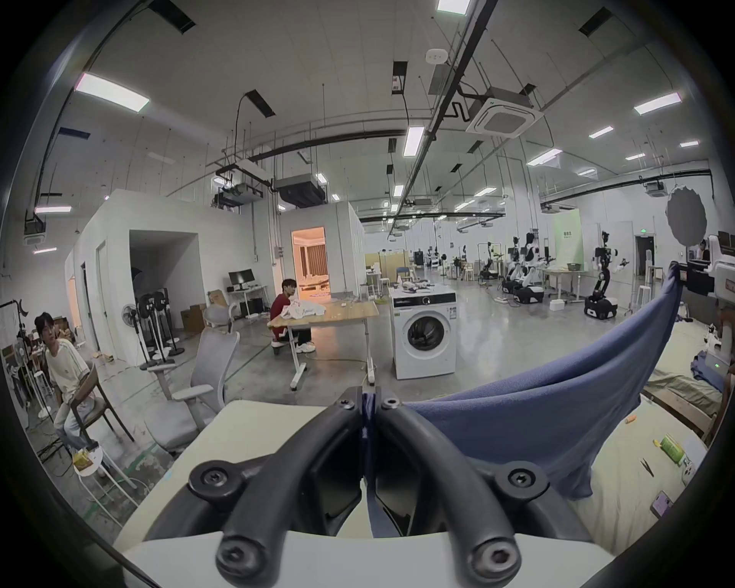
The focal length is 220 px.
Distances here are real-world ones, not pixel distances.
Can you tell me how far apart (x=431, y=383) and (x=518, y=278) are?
414.9cm

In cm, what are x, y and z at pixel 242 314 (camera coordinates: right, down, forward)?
(-344.1, 55.7, 529.0)

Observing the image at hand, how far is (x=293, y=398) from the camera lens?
181.2 centimetres

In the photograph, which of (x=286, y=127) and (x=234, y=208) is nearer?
(x=286, y=127)

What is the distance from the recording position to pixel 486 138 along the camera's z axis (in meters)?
5.452

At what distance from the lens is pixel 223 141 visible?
171.28 inches

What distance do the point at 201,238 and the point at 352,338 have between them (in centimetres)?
435.1

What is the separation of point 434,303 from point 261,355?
2.550 meters

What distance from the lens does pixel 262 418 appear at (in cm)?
78.7

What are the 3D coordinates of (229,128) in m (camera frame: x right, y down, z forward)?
(-3.724, -4.481, 3.886)

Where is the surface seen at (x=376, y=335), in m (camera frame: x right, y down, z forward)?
(0.141, 0.652, 3.400)

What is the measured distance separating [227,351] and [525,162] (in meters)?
8.714

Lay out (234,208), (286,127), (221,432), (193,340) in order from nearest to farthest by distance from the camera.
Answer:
(221,432), (193,340), (286,127), (234,208)

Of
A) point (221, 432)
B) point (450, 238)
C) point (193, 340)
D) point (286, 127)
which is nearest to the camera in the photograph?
point (221, 432)

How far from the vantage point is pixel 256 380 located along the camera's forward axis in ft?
7.037

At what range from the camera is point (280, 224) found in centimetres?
661.0

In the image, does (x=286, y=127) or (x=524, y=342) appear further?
(x=286, y=127)

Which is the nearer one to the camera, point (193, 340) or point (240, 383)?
point (240, 383)

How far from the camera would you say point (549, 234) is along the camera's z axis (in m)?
5.001

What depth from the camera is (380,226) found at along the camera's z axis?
8.064 metres

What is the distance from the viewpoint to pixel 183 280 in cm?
415.6

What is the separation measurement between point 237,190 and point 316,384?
5.339 meters

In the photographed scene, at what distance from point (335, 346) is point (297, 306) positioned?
51.98 inches
